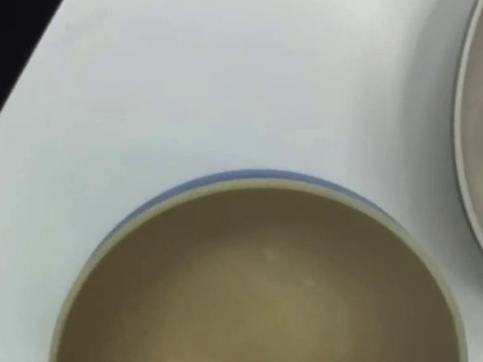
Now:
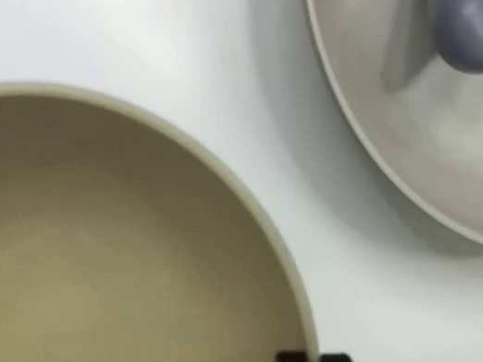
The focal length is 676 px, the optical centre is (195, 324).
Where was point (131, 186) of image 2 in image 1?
[259, 200]
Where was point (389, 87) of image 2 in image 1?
out of view
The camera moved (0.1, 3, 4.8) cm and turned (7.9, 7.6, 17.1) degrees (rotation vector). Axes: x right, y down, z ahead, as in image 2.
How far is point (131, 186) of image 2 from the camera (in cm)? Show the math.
Match in image 1: (259, 200)
Lens distortion: small
Without the rotation = (259, 200) rotated by (-7.9, -7.6, -17.1) degrees = (145, 294)
Disparity in y = 294 − 186 = 108 px
Pixels from centre = 294 − 324 = -30 px
Depth = (focal length × move down − pixels from centre × move ahead) ÷ disparity = (676 × 3 − (-30) × 4.8) ÷ 108 = (2028 − (-144)) ÷ 108 = 2172 ÷ 108 = 20.1 cm
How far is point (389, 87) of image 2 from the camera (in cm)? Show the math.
Match in image 1: out of view, so can't triangulate
Estimated depth ≈ 26.6 cm
